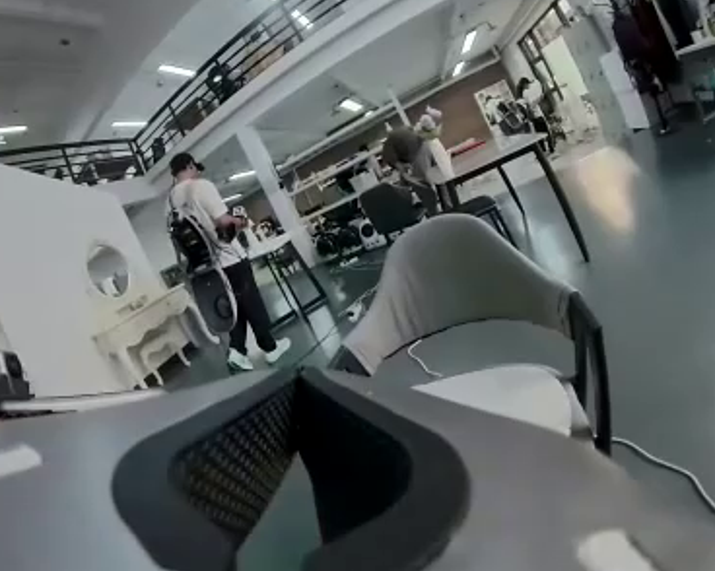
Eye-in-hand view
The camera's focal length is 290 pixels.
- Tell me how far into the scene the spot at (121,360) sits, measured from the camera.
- 2.04m
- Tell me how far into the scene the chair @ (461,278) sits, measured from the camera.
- 0.69m
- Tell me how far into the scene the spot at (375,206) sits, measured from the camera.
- 2.34m
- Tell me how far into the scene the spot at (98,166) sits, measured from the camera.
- 3.84m
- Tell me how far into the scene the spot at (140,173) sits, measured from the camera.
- 4.56m
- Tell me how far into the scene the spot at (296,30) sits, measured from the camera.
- 2.95m
